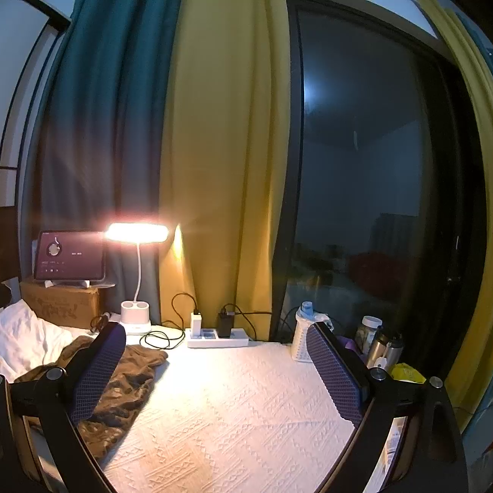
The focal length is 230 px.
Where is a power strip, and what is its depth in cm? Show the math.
Position in the image: (209, 339)
Endpoints: (185, 338), (248, 337)
Size in the image = sqrt((248 - 185)**2 + (338 - 337)**2) = 63 px
True size ~ 18.6 cm
Depth = focal length * true size / size in the image = 230 * 18.6 / 63 = 67.9 cm
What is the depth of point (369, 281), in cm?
71.1
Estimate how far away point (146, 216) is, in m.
0.614
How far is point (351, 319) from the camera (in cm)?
70.8
